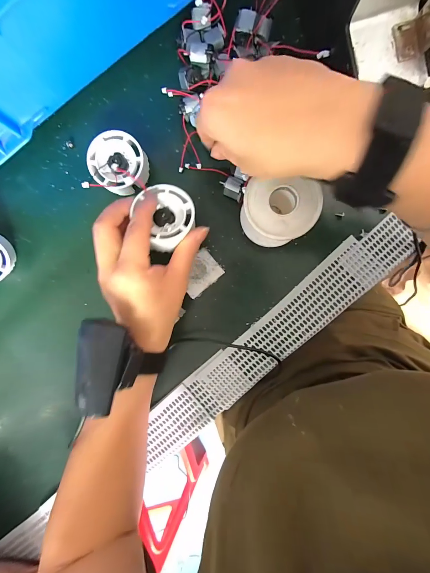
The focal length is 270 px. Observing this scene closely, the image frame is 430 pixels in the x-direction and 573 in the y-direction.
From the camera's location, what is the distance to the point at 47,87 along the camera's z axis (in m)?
0.247

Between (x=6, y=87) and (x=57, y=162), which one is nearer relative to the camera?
(x=6, y=87)

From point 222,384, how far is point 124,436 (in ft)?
0.358

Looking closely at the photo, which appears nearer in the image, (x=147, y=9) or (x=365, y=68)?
(x=365, y=68)

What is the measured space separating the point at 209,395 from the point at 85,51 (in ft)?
1.176

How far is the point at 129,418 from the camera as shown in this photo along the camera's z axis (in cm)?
23.7

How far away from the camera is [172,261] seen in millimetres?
233

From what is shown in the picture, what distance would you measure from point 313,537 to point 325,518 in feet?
0.036

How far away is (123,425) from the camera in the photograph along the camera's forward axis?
0.767 feet

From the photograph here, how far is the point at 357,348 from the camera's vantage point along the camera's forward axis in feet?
1.050

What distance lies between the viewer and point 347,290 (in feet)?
0.927

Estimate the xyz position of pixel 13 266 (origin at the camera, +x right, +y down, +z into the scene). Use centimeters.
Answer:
(-22.6, -2.3, 30.2)

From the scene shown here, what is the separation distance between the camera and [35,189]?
0.960ft

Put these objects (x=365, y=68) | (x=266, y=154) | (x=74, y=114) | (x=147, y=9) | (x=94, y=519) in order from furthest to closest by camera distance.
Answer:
(x=74, y=114), (x=147, y=9), (x=94, y=519), (x=365, y=68), (x=266, y=154)

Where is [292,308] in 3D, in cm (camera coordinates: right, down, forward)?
(8.3, 2.4, 28.9)

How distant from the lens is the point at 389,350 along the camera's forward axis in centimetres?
31.3

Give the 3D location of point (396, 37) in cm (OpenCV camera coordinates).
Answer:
(13.0, -17.9, 19.3)

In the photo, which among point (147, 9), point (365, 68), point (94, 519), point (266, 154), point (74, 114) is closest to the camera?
point (266, 154)

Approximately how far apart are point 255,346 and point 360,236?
159 mm

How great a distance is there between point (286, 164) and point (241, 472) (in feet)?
0.685

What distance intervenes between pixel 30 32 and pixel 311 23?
0.823 ft

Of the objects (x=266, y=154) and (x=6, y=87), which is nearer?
(x=266, y=154)

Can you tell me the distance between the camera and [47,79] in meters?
0.243
